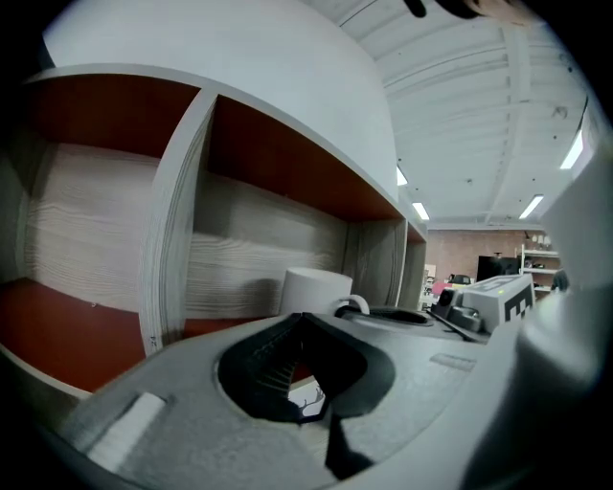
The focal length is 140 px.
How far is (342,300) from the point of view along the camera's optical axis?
140 mm

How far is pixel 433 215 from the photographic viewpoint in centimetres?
370.7

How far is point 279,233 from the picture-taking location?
22.9 cm

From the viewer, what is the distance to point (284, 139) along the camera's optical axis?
0.327ft

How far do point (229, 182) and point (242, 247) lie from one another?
3.69 inches

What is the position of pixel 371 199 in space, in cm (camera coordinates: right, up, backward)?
(9.1, 6.1, -18.8)

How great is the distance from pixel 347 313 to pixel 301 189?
16.1cm

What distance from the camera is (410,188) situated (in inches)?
108.13

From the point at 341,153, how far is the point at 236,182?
0.479 feet

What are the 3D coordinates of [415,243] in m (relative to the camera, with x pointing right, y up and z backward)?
(0.355, -0.001, -0.406)

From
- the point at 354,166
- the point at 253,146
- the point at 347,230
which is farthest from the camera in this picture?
the point at 347,230

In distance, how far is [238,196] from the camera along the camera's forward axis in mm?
188

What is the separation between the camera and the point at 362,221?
29.8cm

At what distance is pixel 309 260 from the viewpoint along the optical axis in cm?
26.8

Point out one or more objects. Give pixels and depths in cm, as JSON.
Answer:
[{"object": "upright divider", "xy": [172, 220], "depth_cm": 6.1}, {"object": "cup", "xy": [316, 288], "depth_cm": 13.8}]

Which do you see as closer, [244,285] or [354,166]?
[354,166]

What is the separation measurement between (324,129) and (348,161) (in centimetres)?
24.1

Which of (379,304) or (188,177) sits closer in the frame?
(188,177)
